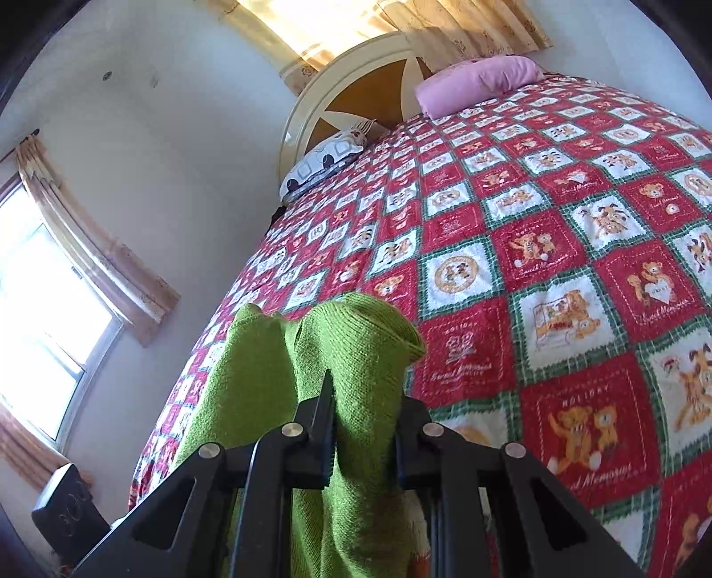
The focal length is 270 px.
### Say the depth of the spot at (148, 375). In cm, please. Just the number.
121.6

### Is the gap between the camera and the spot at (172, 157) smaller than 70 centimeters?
No.

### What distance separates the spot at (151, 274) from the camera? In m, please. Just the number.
1.272

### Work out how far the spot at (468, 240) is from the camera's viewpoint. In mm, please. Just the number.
294

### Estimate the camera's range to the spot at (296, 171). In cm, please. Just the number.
130.6

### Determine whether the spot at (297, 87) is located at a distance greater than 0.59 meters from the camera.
Yes.

